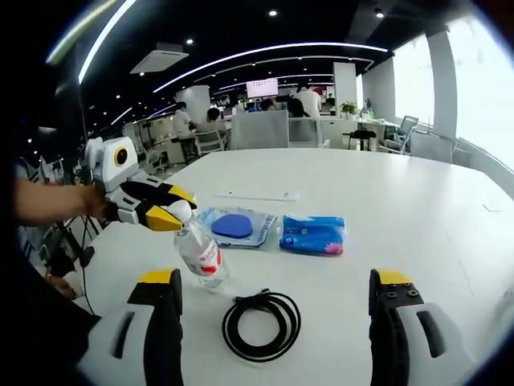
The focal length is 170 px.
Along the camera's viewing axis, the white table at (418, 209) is 395 millimeters out.
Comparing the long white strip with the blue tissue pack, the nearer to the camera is the blue tissue pack.
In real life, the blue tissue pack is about 135 millimeters long.
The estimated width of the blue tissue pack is 80 millimeters.
